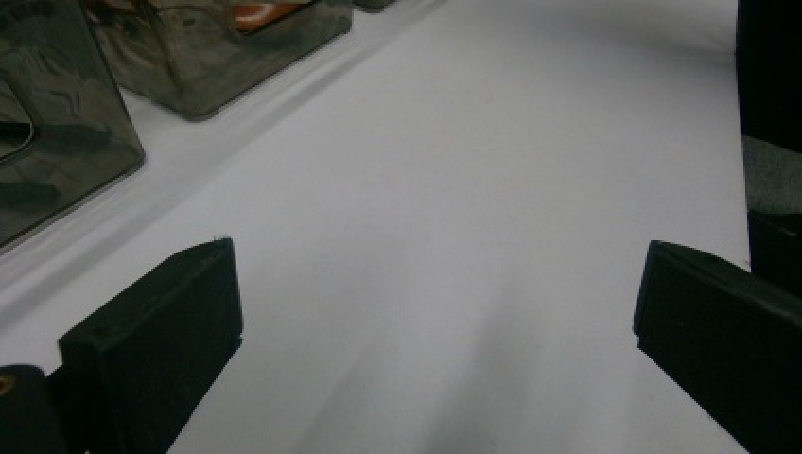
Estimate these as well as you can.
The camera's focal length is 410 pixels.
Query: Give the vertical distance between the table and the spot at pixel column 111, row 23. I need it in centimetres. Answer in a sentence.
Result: Its height is 3.9 centimeters.
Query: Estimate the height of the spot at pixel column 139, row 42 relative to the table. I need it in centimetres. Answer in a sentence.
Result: Its height is 3.5 centimeters.
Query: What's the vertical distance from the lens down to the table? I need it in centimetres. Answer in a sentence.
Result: It's 13.8 centimeters up.
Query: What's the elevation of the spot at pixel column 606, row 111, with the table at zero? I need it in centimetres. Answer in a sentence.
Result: It's 0.0 centimeters up.
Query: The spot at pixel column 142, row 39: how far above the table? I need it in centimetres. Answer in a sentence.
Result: It's 3.8 centimeters up.
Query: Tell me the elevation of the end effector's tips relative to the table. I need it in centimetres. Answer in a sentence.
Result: I'd estimate 4.8 centimeters.
